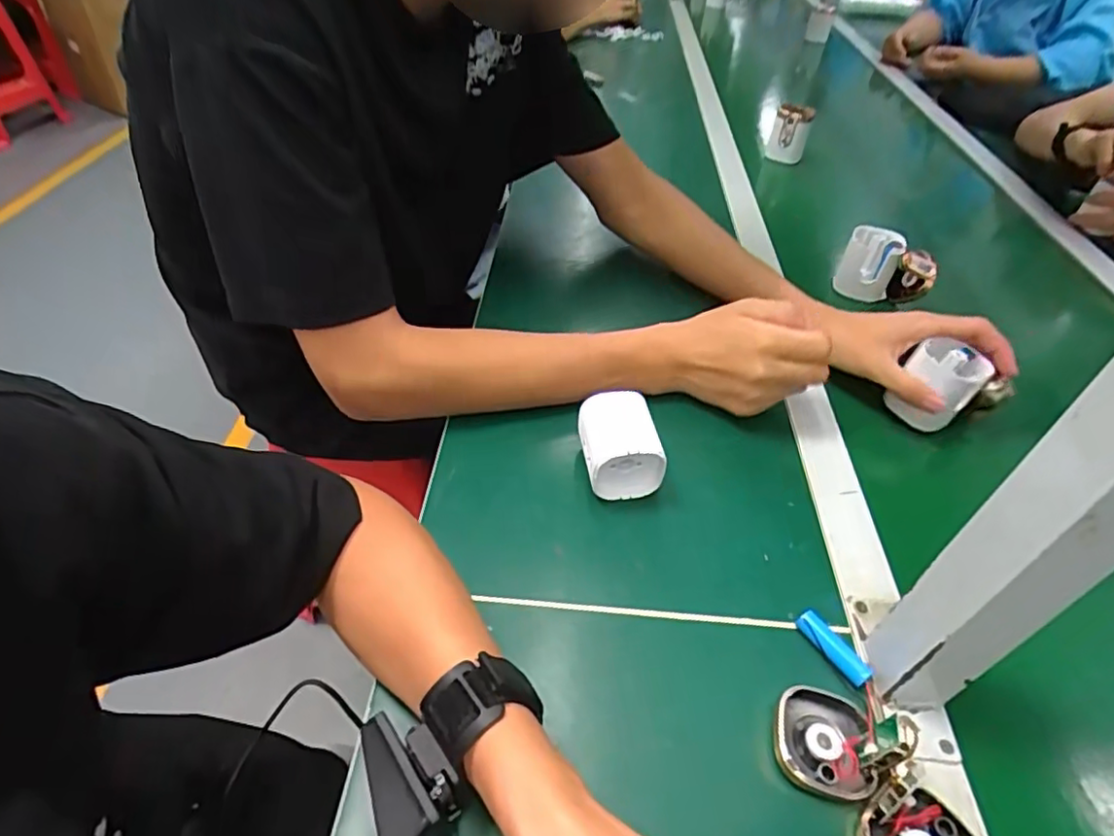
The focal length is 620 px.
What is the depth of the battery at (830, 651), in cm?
38.6
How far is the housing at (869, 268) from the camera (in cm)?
68.0
